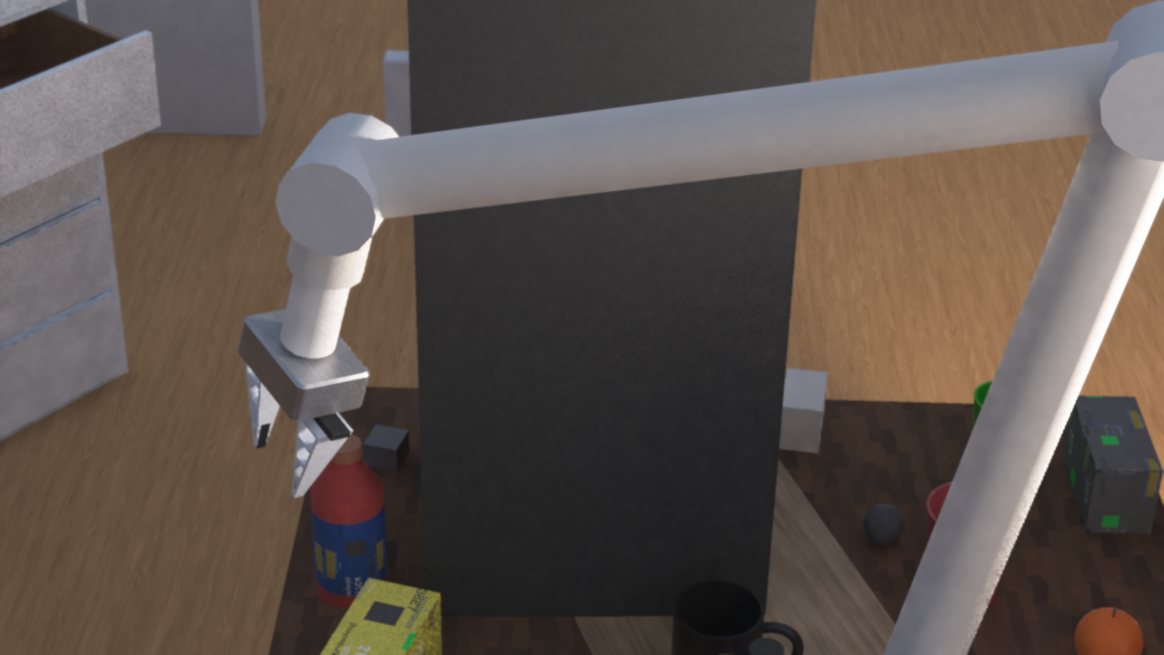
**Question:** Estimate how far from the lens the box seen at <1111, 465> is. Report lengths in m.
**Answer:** 2.03

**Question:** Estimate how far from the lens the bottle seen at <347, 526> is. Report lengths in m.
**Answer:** 1.90

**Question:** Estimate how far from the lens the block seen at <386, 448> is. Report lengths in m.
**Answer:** 2.12

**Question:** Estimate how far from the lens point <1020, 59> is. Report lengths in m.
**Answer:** 1.27

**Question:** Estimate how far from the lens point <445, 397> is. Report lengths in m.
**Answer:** 1.81

